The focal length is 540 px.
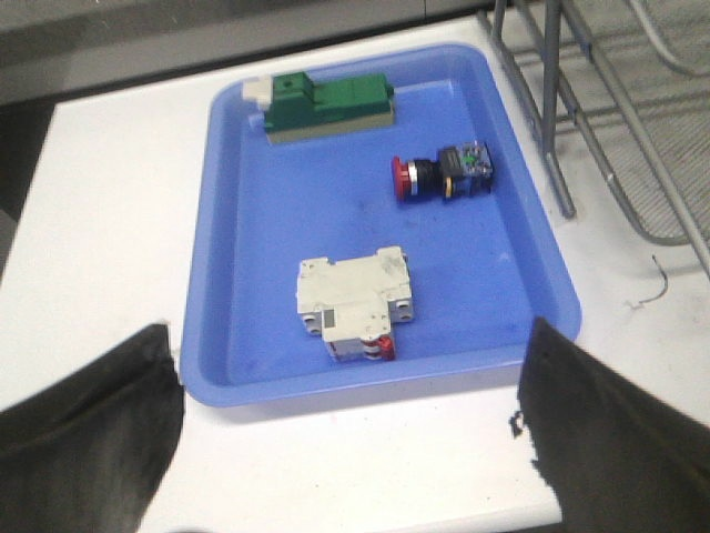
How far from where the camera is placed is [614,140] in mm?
449

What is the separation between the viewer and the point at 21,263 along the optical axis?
1.567ft

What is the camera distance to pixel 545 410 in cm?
10.2

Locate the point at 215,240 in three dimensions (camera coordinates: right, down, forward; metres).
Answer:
(-0.110, -0.001, 0.427)

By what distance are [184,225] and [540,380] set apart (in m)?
0.414

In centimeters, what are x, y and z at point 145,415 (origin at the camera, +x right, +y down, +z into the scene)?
(-3.6, 2.9, 9.3)

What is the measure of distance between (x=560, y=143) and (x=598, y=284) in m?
0.140

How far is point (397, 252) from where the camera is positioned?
37.4cm

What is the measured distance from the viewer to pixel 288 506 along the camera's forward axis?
327 millimetres

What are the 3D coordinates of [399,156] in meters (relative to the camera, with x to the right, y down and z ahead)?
(0.039, -0.075, 0.477)

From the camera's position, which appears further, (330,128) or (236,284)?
(330,128)

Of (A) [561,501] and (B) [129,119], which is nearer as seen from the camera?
(A) [561,501]

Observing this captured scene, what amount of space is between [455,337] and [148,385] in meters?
0.298

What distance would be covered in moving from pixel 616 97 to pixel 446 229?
6.04 inches

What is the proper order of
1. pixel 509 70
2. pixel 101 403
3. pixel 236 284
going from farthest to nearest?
pixel 509 70 → pixel 236 284 → pixel 101 403

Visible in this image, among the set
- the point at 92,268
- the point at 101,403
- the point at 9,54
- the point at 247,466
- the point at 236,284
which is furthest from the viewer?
the point at 9,54

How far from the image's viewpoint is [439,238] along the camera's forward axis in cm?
41.9

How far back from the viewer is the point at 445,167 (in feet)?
1.387

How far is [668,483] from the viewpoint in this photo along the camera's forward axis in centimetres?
6.8

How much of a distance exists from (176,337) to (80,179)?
0.223m

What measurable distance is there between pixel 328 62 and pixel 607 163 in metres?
0.321

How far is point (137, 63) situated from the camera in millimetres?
592

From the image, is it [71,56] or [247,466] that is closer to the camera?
[247,466]
